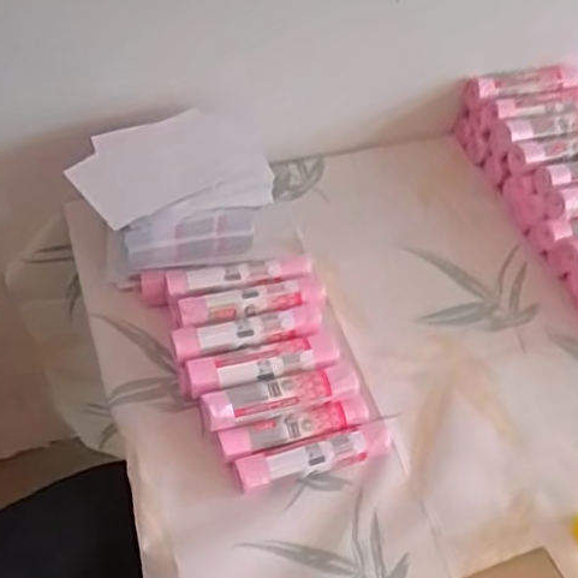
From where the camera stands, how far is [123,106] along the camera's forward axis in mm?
625

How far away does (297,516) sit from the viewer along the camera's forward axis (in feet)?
1.779

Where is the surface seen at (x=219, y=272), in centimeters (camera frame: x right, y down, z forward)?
(-5.7, -1.3, 61.4)

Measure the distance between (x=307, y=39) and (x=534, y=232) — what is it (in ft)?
0.865

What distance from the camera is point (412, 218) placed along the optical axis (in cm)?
73.9

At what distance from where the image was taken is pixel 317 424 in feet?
1.863

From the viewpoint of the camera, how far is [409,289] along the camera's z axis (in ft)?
2.232

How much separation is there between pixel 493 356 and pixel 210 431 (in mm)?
259

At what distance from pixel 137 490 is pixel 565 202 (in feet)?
1.427

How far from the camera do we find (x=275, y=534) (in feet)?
1.740

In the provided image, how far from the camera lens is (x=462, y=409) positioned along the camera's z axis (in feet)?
2.005

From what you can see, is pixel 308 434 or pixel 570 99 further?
pixel 570 99

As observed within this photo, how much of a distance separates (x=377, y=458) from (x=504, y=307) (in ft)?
0.637

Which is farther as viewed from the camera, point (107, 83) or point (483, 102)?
point (483, 102)

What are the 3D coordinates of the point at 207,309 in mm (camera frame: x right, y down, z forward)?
(-65, 17, 588)

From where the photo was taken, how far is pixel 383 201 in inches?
29.27

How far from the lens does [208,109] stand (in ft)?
2.158

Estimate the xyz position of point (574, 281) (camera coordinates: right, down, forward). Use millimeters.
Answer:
(249, -5, 668)

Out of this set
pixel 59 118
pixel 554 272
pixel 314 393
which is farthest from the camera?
pixel 554 272

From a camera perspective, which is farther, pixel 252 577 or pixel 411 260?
pixel 411 260

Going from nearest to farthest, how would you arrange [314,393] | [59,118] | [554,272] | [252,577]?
[252,577] → [314,393] → [59,118] → [554,272]

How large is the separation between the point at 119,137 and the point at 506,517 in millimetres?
431

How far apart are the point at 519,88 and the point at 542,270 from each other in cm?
17.6
